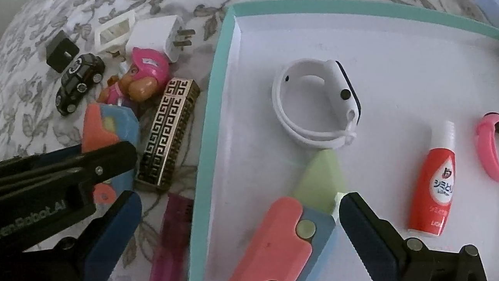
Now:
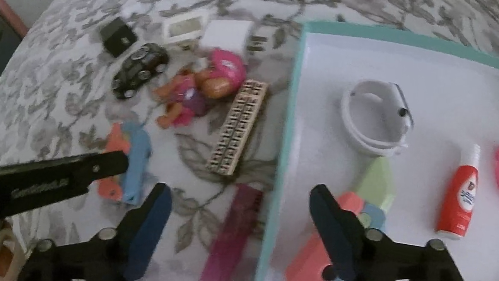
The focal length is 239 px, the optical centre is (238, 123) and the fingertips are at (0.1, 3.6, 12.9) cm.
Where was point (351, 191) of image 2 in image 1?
[287, 195]
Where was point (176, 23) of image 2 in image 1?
[107, 30]
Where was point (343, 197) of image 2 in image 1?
[277, 204]
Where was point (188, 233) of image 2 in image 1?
[131, 247]
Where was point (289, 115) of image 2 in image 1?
[207, 114]
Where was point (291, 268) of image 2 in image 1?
out of view
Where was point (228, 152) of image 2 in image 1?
[154, 160]
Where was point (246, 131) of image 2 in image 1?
[171, 135]
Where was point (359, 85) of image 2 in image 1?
[293, 68]
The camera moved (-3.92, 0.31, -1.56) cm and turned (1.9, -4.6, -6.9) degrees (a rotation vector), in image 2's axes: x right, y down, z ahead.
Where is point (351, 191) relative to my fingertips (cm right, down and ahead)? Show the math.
In image 1: (287, 195)
Lens distortion: too large to triangulate
Depth ~ 14.0 cm
Right of the camera ~ 7.4 cm
Down from the camera ~ 4.5 cm
From the fingertips = (right, down, depth) - fingertips = (7.4, 4.5, 14.0) - (0.1, 3.6, 12.9) = (7.3, 0.9, 1.1) cm
Would closing now pinch that exact spot? no
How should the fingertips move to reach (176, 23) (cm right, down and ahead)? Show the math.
In image 1: (107, 30)
Lens distortion: too large to triangulate
Depth ~ 22.8 cm
Right of the camera ~ -6.5 cm
Down from the camera ~ -10.4 cm
From the fingertips = (right, down, depth) - fingertips = (-6.5, -10.4, 22.8) - (0.1, 3.6, 12.9) = (-6.6, -14.0, 9.9) cm
Would closing now pinch that exact spot? no
